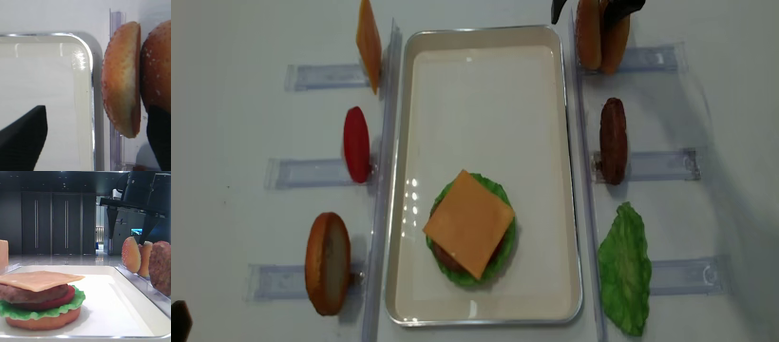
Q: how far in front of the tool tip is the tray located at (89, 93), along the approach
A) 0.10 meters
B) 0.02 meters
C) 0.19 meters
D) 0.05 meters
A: A
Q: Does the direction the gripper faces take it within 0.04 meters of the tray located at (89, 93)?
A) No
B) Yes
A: B
